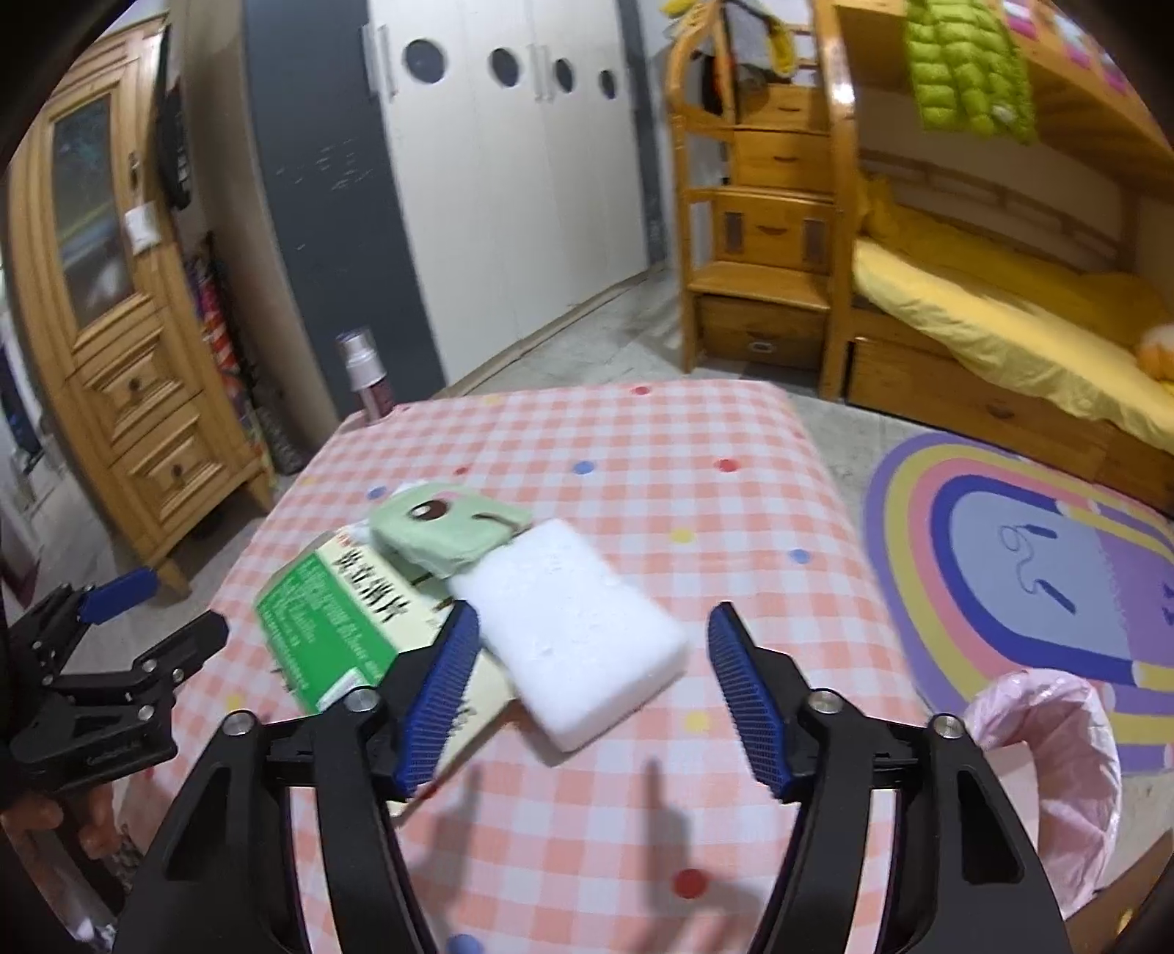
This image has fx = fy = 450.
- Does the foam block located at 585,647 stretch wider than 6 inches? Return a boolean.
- False
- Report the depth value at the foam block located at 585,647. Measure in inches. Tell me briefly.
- Maybe 6.8 inches.
